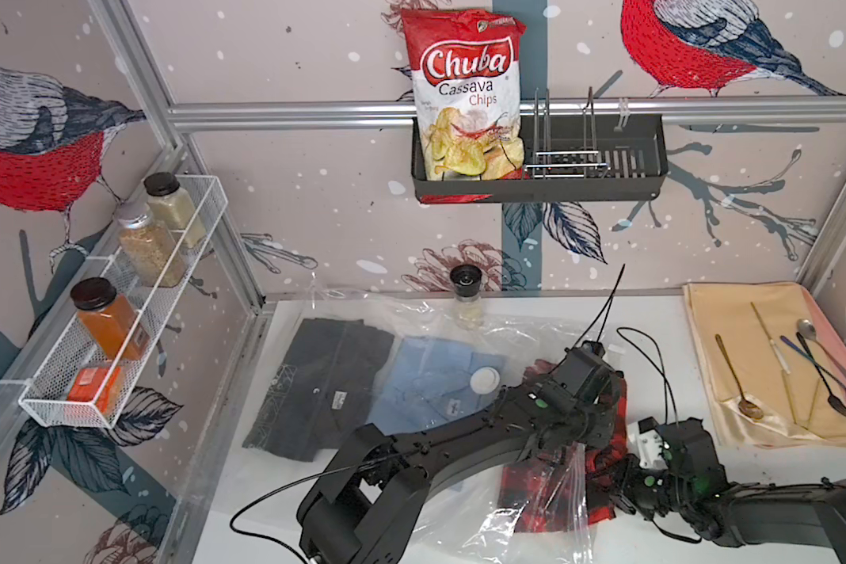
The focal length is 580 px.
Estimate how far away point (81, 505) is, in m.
0.78
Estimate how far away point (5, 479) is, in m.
0.67
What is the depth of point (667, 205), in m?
1.15
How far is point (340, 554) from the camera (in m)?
0.51
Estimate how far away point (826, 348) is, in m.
1.13
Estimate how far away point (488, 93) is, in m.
0.83
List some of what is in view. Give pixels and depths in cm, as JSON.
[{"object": "small orange box", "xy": [86, 386], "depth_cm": 67.9}, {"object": "silver spoon", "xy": [806, 329], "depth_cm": 115.4}, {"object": "red cassava chips bag", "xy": [466, 64], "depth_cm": 83.0}, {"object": "orange spice jar", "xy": [107, 315], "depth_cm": 67.0}, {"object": "spice jar black lid", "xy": [170, 205], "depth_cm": 82.0}, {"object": "black spoon", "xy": [840, 406], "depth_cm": 104.3}]
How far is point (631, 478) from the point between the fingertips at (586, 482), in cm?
10.6
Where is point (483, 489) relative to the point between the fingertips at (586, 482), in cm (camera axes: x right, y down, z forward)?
-16.6, 1.8, 2.7
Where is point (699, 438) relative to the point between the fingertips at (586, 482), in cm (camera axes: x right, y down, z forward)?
11.9, -9.9, -17.6
